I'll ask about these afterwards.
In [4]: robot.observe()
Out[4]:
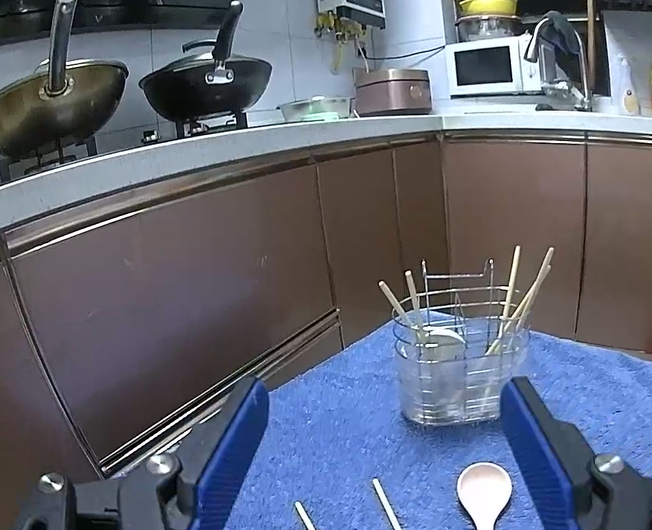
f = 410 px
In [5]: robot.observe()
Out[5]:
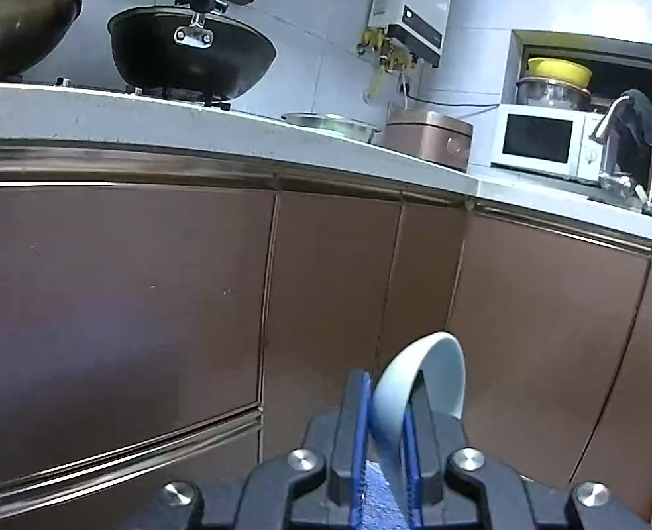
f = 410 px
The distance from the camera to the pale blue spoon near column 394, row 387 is 11 cm.
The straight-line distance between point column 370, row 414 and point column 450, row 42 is 174 cm.
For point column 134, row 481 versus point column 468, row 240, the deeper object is point column 468, row 240.
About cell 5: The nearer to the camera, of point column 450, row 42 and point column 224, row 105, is point column 224, row 105.
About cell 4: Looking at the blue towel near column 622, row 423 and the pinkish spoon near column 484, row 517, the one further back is the blue towel.
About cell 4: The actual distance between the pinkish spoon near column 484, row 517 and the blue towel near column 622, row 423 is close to 21 cm.
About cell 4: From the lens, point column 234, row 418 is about 10 cm away.
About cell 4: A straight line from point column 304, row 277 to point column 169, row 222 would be 31 cm long.
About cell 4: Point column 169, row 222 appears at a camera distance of 54 cm.
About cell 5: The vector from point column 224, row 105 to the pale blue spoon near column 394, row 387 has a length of 74 cm.
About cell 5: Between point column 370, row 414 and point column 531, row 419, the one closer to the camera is point column 370, row 414.
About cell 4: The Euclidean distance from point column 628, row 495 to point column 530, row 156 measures 116 cm.
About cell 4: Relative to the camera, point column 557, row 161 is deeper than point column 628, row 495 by 92 cm.
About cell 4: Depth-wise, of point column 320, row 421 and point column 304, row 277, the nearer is point column 320, row 421.
